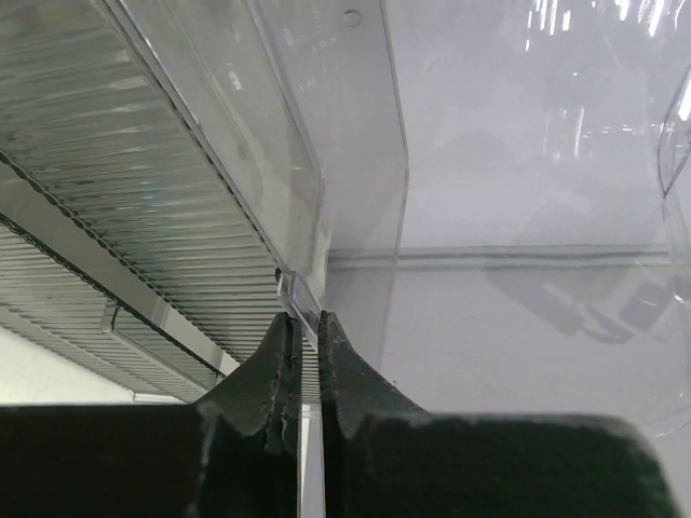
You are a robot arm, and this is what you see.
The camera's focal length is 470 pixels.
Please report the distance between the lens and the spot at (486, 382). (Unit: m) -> 0.688 m
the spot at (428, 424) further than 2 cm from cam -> yes
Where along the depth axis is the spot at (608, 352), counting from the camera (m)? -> 0.663 m
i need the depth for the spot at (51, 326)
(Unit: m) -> 0.194 m
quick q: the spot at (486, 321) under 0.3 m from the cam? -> no
